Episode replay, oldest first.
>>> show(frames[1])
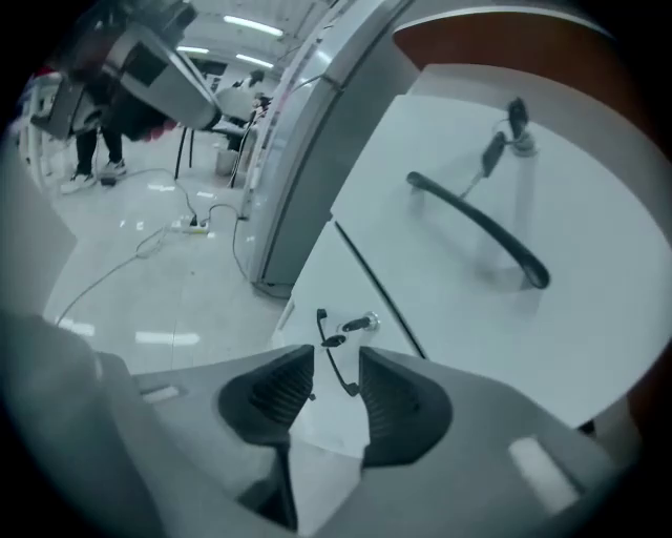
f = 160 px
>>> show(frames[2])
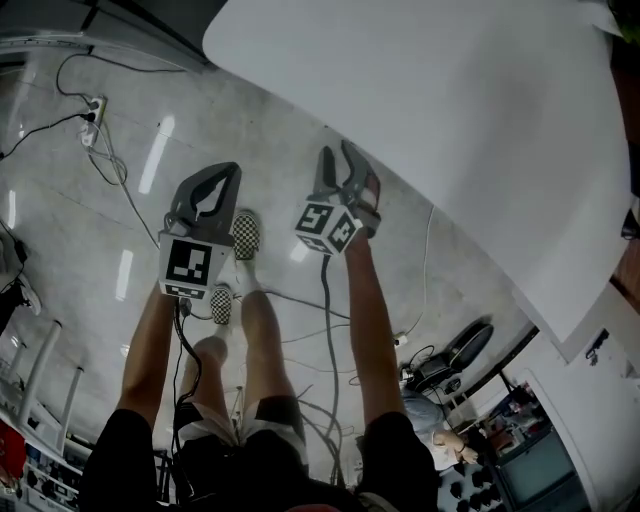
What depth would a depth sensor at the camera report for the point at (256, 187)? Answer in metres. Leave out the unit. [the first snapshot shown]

0.657

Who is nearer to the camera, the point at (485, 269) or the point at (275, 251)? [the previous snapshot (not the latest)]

point at (485, 269)

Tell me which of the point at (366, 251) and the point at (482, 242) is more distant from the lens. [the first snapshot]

point at (366, 251)

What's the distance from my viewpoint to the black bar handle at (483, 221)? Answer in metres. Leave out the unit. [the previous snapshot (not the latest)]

0.061

